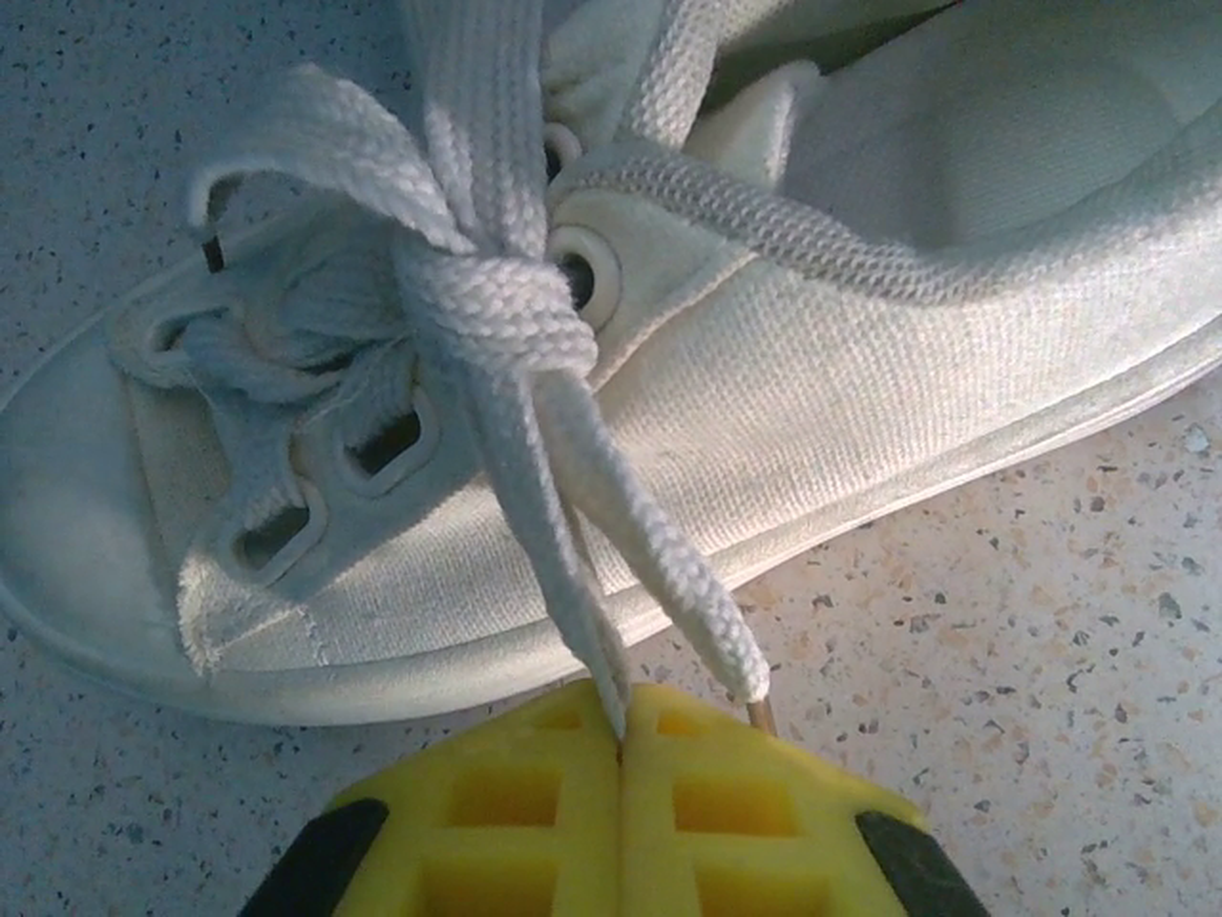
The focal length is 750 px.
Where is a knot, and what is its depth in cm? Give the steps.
Location: (499, 314)
Edges: (407, 301), (589, 327)
Size in pixels = sqrt((589 - 407)^2 + (327 - 301)^2) = 184 px
True size: about 1.8 cm
Depth = focal length * true size / size in pixels = 750 * 1.8 / 184 = 7.3 cm
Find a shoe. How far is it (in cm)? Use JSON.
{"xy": [863, 285], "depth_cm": 7.0}
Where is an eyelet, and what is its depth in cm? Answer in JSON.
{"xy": [575, 247], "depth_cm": 7.4}
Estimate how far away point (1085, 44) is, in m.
0.114
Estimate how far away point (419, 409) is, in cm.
9.8
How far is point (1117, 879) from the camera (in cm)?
12.7
